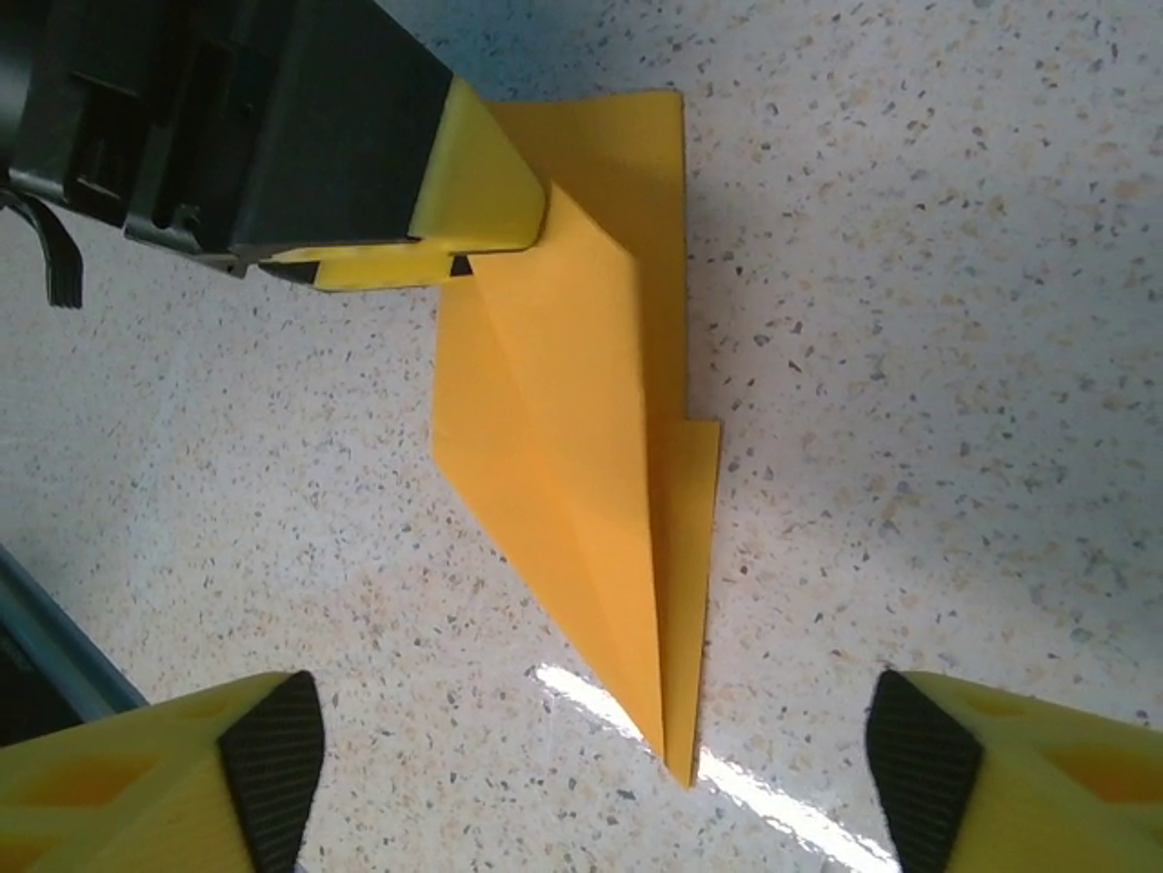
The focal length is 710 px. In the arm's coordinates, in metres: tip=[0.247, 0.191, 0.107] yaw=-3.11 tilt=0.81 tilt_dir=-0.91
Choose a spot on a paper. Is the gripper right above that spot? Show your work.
Paper: at (567, 444)
Spot straight below the gripper: (807, 639)
Gap right in the picture ≈ -0.052 m
Gap up in the picture ≈ 0.050 m
Picture right, in the arm's axes = (cos(yaw), sin(yaw)) = (cos(-3.11), sin(-3.11)) = (-1.000, -0.032)
Picture up, in the arm's axes = (-sin(yaw), cos(yaw)) = (0.032, -1.000)
Move = gap right × picture right + gap up × picture up = -0.052 × (-1.000, -0.032) + 0.050 × (0.032, -1.000) = (0.054, -0.048) m
New position = tip + move = (0.247, 0.191) + (0.054, -0.048) = (0.301, 0.143) m
Distance to move = √(0.054² + (-0.048)²) = 0.072 m
Lined up (within 0.02 m)? 0.072 ≥ 0.02, so no
